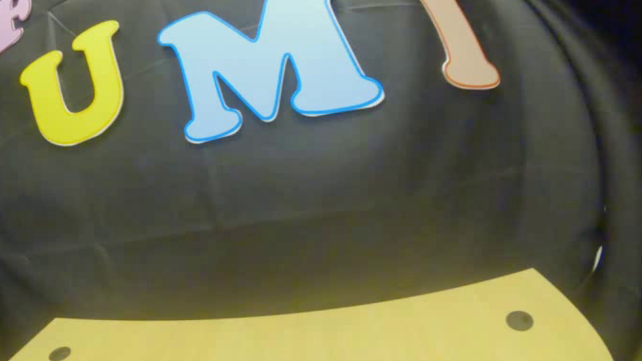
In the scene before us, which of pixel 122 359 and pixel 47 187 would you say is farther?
pixel 47 187

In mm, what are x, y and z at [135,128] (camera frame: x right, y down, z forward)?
(-341, -130, 501)

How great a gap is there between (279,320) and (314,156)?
32.3 centimetres

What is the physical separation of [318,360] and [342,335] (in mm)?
67

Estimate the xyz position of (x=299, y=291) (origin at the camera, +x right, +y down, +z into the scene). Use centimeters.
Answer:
(-3.3, 23.3, 53.8)

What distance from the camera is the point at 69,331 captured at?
0.385 meters

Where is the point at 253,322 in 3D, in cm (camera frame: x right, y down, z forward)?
(-10.7, 28.0, 46.7)

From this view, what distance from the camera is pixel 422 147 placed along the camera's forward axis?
49.0cm

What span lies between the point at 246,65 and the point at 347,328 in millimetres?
520

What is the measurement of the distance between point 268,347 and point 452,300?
0.337 meters

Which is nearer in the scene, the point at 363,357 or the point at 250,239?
the point at 363,357

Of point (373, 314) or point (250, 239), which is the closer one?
point (373, 314)

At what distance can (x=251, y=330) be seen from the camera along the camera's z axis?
443 millimetres

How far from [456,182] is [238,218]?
15.66 inches

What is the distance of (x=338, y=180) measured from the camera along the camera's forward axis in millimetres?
506

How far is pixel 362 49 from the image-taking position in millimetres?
461

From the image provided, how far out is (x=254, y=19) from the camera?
0.470 m

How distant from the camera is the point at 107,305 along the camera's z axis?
525 millimetres

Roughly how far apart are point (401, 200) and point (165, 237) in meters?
0.446

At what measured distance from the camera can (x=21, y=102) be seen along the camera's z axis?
454 mm

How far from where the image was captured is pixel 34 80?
45.9cm
